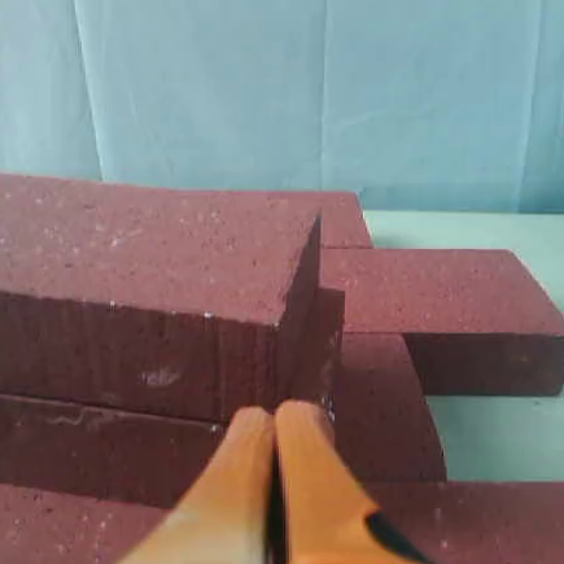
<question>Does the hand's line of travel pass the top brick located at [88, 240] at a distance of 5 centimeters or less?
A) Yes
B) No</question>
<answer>B</answer>
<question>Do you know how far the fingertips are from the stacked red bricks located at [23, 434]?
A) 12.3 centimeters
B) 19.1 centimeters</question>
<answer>B</answer>
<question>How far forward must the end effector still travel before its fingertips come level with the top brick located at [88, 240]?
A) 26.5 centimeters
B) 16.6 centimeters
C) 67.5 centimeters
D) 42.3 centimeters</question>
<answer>B</answer>
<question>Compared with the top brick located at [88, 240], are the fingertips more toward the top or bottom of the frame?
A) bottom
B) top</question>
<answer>A</answer>
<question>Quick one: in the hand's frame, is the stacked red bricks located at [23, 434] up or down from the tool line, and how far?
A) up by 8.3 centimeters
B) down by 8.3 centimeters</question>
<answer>B</answer>
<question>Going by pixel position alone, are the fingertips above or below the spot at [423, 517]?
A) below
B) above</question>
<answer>B</answer>
